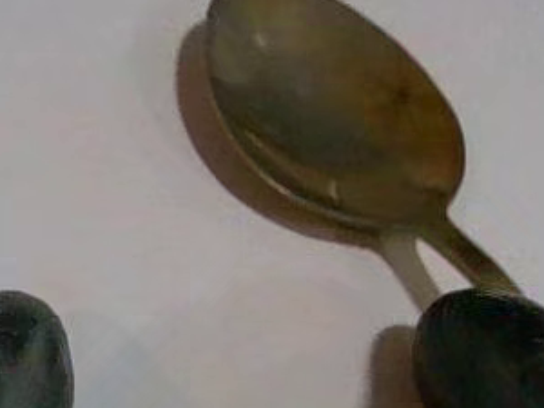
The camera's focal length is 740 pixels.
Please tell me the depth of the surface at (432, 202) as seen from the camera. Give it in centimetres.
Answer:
Roughly 12.4 cm.
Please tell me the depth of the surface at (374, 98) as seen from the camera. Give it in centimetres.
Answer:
Roughly 13.4 cm.
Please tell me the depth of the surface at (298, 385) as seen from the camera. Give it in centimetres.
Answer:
Roughly 10.4 cm.
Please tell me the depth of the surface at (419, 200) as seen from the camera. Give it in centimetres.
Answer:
Roughly 12.3 cm.
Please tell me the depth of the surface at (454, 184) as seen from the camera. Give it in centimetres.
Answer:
Roughly 12.8 cm.
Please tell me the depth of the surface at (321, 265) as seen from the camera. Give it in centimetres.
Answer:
Roughly 11.8 cm.
